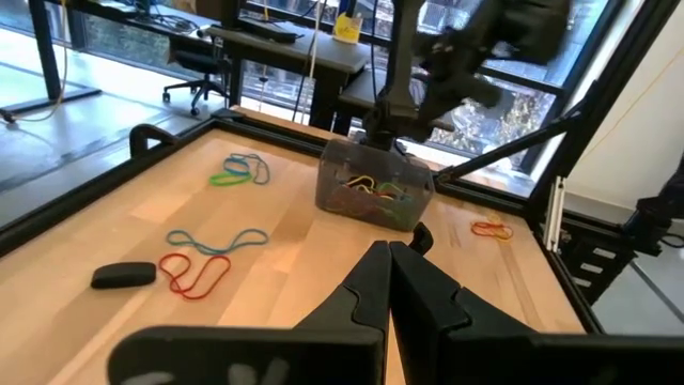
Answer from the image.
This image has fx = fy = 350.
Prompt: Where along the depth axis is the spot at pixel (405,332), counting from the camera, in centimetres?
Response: 8.2 cm

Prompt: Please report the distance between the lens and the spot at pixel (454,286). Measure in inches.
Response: 2.9 in

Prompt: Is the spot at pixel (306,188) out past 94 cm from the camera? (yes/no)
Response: no

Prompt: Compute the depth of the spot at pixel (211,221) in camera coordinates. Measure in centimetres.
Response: 49.2 cm

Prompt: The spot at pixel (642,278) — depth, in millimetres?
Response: 2392 mm

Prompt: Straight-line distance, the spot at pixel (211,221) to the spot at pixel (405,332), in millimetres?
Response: 459 mm

